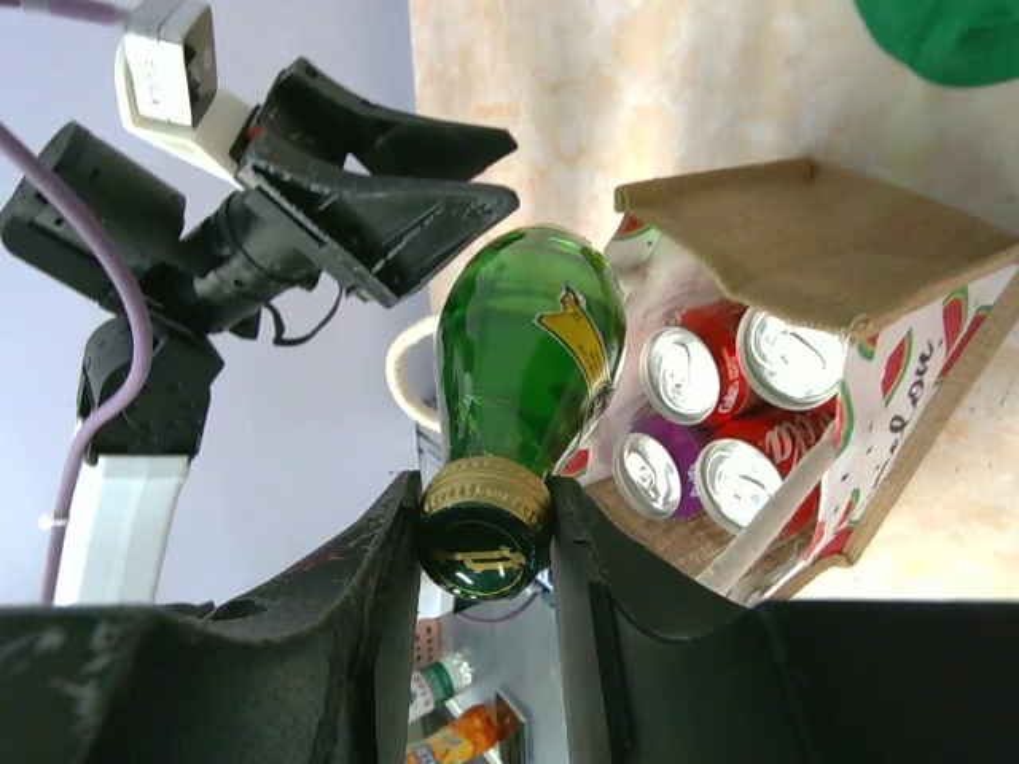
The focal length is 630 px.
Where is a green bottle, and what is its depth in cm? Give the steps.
Position in the image: (532, 322)
Opposite edges: (440, 407), (596, 419)
Size in the image = sqrt((596 - 440)^2 + (419 - 407)^2) = 156 px
Actual size: about 4.5 cm
Distance from the camera = focal length * actual size / size in the image = 630 * 4.5 / 156 = 18.2 cm
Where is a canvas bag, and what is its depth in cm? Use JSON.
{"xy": [822, 245], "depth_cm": 29.5}
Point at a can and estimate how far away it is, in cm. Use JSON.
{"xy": [793, 365], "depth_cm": 27.8}
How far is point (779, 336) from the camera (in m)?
0.280
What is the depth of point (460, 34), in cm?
60.4
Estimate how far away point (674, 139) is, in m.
0.435
